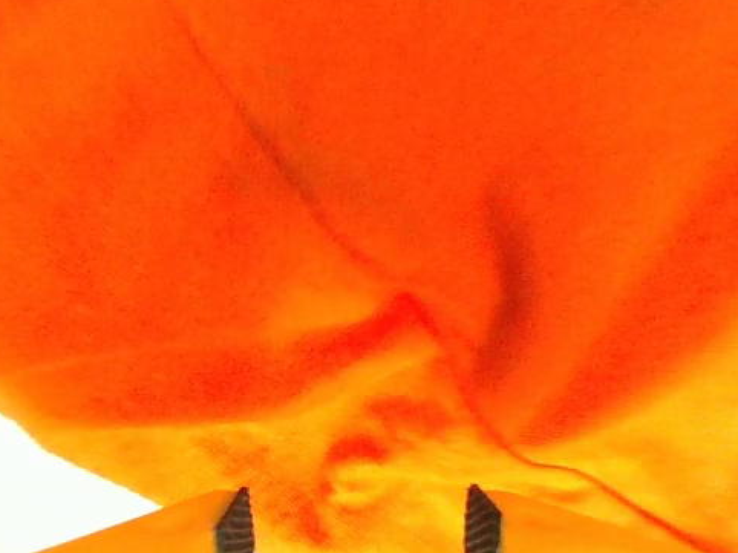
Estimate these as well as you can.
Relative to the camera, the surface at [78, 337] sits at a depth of 112 mm.
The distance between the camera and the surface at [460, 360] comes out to 114 mm.
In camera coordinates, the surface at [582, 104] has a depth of 94 mm.
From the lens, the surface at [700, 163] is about 97 mm away.
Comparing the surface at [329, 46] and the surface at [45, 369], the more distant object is the surface at [45, 369].
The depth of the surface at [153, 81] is 95 mm.
